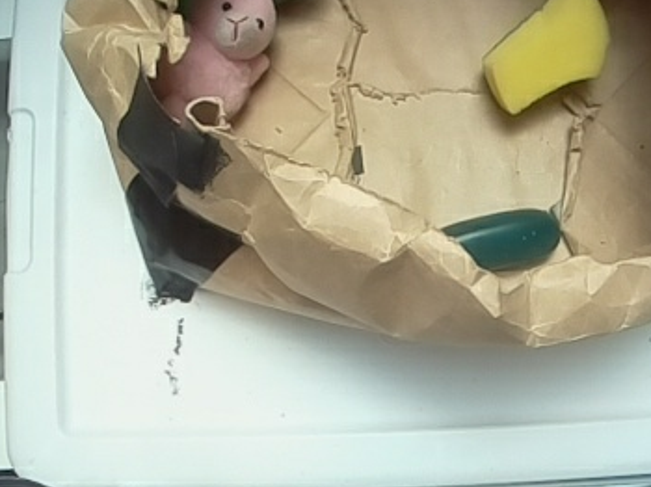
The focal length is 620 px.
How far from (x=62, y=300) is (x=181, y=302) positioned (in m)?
0.059

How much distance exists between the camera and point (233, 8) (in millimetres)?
284

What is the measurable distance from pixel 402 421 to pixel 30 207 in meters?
0.208

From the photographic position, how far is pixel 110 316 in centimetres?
29.4

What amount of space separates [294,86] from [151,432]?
18.1 cm

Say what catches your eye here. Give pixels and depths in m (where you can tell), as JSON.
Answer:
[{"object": "paper basin", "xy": [337, 235]}, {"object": "yellow sponge", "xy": [547, 45], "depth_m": 0.282}]

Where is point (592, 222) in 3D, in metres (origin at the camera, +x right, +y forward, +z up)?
(0.128, 0.291, 0.011)

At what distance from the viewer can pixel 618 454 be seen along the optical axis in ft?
0.867

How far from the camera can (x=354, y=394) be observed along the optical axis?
0.912ft

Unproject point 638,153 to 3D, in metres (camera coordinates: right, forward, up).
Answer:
(0.153, 0.297, 0.046)

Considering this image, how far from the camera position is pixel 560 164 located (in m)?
0.300

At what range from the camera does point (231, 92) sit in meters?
0.297

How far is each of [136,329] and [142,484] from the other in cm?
7.2

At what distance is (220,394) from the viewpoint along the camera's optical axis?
0.927ft

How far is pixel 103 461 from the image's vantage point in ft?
0.920
